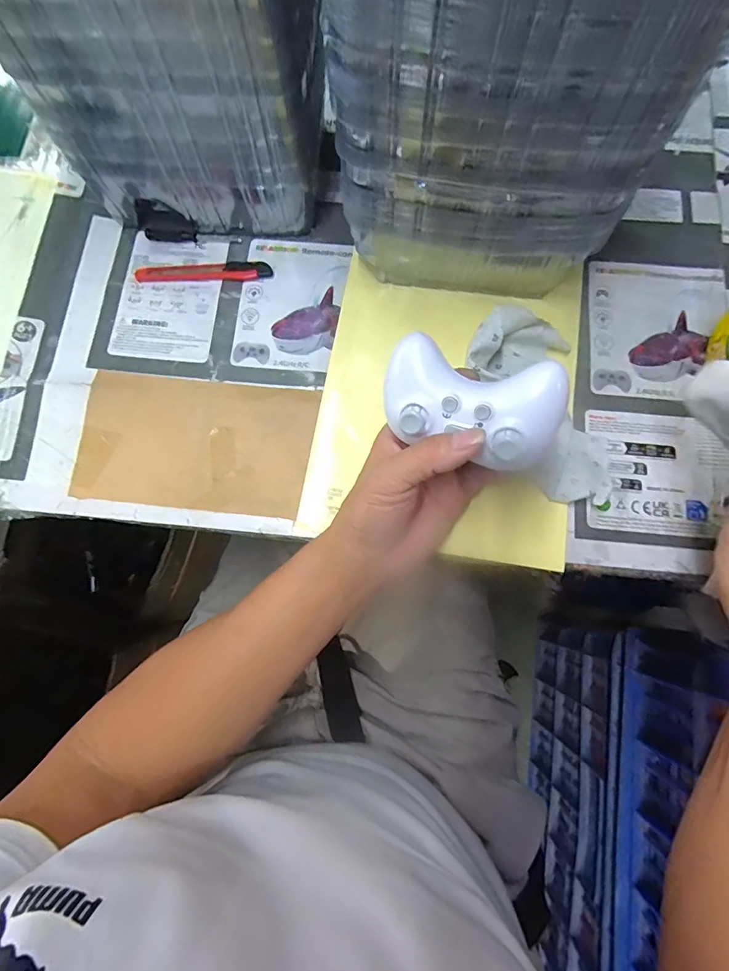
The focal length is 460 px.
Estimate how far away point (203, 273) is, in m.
0.409
